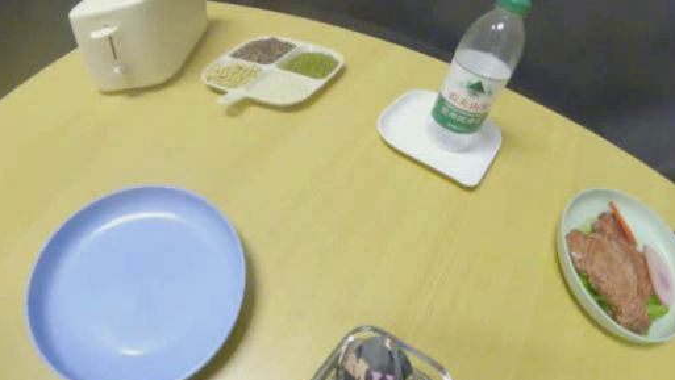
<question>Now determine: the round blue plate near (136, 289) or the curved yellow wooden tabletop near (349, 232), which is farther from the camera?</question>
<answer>The curved yellow wooden tabletop</answer>
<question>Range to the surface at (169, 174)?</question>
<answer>17.9 inches</answer>
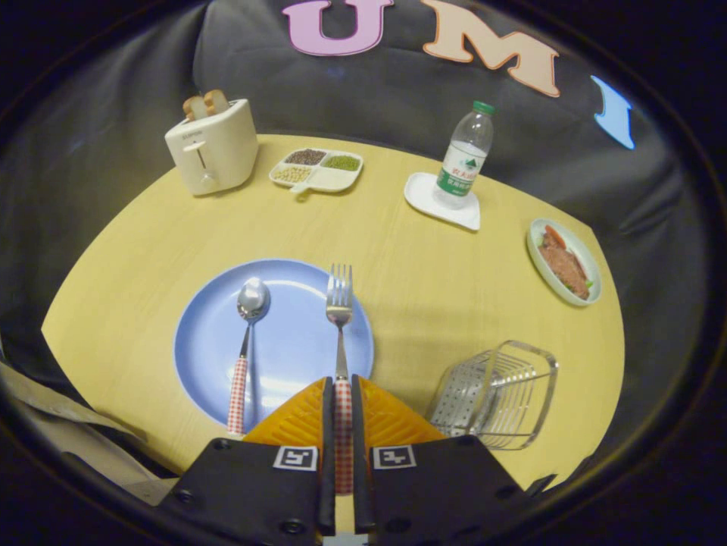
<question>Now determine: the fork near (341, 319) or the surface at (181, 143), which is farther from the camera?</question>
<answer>The surface at (181, 143)</answer>
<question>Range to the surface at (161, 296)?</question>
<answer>10.3 inches</answer>
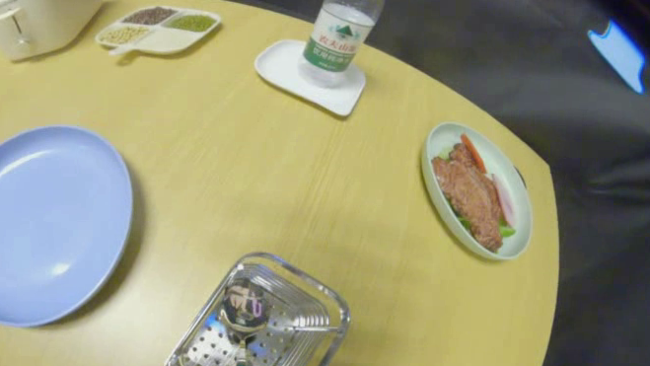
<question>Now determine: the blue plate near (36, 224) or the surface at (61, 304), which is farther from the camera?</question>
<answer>The blue plate near (36, 224)</answer>
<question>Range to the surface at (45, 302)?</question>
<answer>6.8 inches</answer>
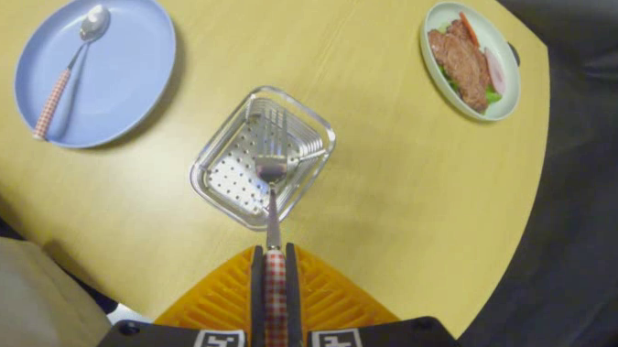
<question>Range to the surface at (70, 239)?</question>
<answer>10.3 inches</answer>
